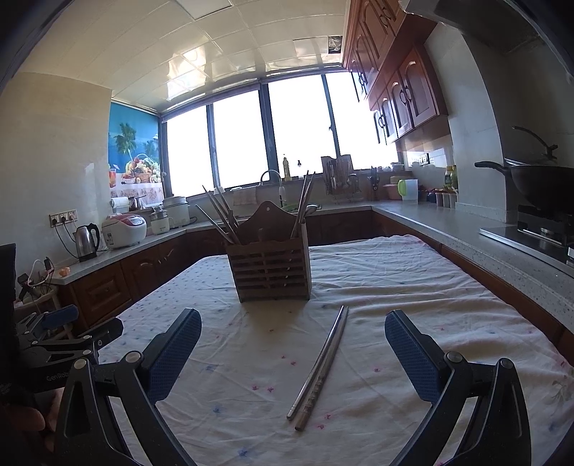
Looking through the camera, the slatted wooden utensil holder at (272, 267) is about 40 centimeters away.
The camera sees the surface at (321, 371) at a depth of 22 centimeters.
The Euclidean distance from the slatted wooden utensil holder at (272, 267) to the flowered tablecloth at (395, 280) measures 25 centimeters.
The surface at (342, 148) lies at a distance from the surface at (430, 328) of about 211 centimeters.
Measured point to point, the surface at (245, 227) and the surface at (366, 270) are 29 centimeters apart.
